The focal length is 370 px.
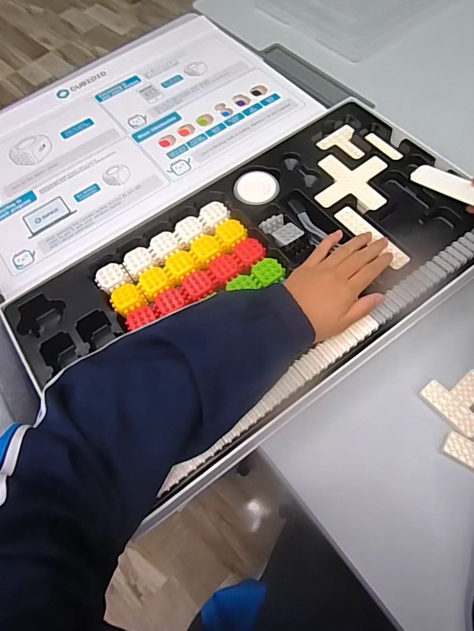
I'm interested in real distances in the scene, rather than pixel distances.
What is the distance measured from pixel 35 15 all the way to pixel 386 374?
2.764m

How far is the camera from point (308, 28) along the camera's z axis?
0.729 metres

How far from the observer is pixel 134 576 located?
2.792ft

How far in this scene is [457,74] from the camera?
0.643 meters

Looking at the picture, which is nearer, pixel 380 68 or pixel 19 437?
pixel 19 437

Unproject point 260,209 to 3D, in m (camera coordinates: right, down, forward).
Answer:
(0.031, -0.132, 0.475)

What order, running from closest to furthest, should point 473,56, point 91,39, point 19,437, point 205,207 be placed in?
point 19,437, point 205,207, point 473,56, point 91,39

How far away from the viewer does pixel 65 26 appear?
6.934 feet

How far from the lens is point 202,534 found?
35.01 inches

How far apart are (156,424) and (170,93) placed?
588 mm

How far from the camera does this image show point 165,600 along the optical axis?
834mm

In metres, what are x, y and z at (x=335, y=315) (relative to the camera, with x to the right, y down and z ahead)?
(0.096, 0.000, 0.363)

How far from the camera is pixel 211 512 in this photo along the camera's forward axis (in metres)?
0.911

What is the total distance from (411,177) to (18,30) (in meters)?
2.508

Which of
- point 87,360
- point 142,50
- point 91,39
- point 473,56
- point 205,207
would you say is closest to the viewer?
point 87,360

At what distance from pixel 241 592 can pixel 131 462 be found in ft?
1.107

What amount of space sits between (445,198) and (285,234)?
19.5 centimetres

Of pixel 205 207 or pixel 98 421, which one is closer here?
pixel 98 421

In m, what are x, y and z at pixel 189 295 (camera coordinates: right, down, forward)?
(-0.054, -0.022, 0.435)

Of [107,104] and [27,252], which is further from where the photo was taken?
[107,104]

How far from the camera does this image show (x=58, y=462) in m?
0.280

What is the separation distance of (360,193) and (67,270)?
0.369 metres

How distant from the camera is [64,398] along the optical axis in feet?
1.106
